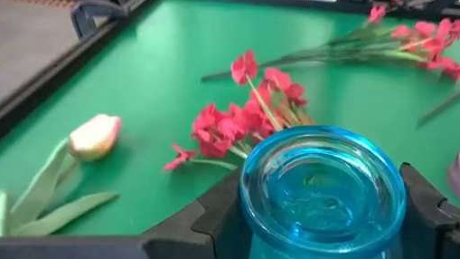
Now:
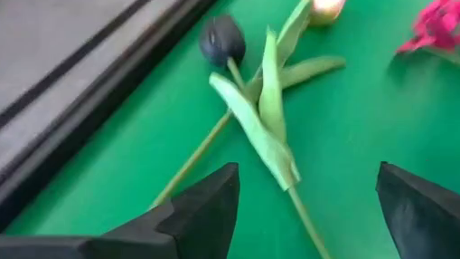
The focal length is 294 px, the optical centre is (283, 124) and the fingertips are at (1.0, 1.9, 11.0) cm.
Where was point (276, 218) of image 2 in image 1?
out of view
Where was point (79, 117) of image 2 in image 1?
out of view
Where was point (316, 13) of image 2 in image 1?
[79, 152]
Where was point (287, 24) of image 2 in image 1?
[38, 174]
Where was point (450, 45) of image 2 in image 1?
[219, 152]
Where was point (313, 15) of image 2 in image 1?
[78, 155]
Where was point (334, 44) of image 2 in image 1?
[108, 175]
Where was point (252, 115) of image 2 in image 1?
out of view
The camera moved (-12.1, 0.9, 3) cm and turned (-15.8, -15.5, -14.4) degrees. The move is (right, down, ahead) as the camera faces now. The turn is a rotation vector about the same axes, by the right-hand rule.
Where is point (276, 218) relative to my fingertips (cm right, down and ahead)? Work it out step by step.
Same point in image 1: out of view, so can't triangulate
Depth ≈ 18.0 cm
Right of the camera = (x - centre x) · depth / focal length = (276 - 283) · 18.0 / 294 = -0.4 cm
Down from the camera = (y - centre y) · depth / focal length = (218 - 124) · 18.0 / 294 = 5.8 cm
Offset = (right, down, depth) - fingertips = (-0.4, 5.8, 18.0) - (1.0, 1.9, 11.0) = (-1.4, 3.9, 7.0) cm
Is that point where the fingertips would close? no
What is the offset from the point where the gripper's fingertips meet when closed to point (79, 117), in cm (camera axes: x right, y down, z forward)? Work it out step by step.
Same point in image 1: out of view, so can't triangulate
Depth ≈ 19.7 cm
Right of the camera ≈ -13.9 cm
Down from the camera ≈ -0.5 cm
Offset = (right, down, depth) - fingertips = (-13.9, -0.5, 19.7) - (1.0, 1.9, 11.0) = (-14.9, -2.4, 8.7) cm
Is that point where the fingertips would close? no
